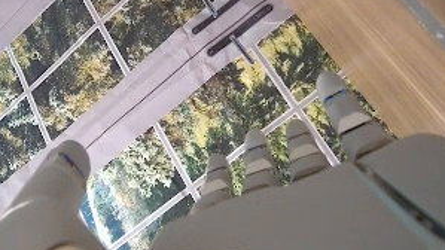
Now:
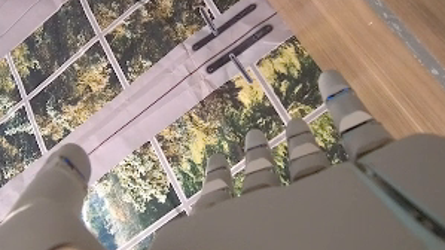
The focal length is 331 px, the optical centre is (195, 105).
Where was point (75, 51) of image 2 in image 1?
[74, 40]
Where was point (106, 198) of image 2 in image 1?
[112, 185]
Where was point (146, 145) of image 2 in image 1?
[150, 130]
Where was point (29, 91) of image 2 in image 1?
[30, 82]
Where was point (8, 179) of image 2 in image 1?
[14, 170]
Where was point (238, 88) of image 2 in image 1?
[240, 70]
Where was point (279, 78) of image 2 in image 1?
[280, 57]
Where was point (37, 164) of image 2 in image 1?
[41, 156]
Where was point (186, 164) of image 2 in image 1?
[190, 148]
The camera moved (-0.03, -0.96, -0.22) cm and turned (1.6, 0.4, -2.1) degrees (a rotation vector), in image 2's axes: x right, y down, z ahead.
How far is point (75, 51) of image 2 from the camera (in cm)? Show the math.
Same point in image 1: (74, 40)
Lens distortion: small, but non-square pixels can throw off triangulation
Depth by eye: about 64.7 cm
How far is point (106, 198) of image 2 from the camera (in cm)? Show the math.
Same point in image 1: (112, 185)
Lens distortion: small, but non-square pixels can throw off triangulation
Depth by eye: about 56.6 cm
